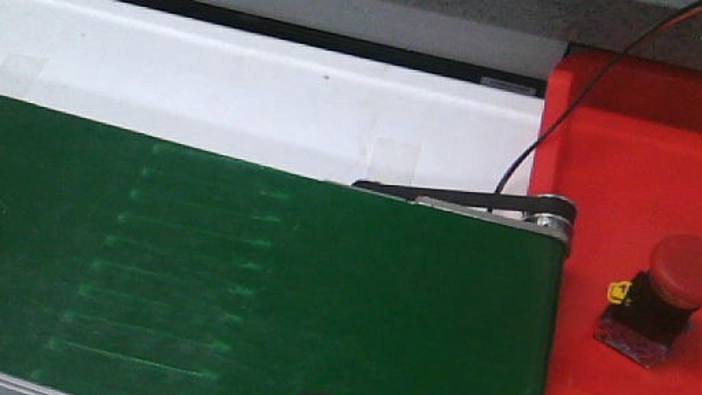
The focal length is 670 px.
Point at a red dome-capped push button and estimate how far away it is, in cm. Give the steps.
Location: (690, 269)
Edge pixels: (691, 235), (691, 307)
Size in the image = 307 - 235 = 72 px
Real size ~ 3.6 cm
Depth = focal length * real size / size in the image = 670 * 3.6 / 72 = 33.5 cm
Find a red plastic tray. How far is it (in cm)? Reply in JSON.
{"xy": [642, 157], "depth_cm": 44.2}
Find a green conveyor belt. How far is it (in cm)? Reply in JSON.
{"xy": [166, 283], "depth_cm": 32.4}
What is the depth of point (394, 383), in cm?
29.8
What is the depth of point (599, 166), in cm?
43.8
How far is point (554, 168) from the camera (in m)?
0.402
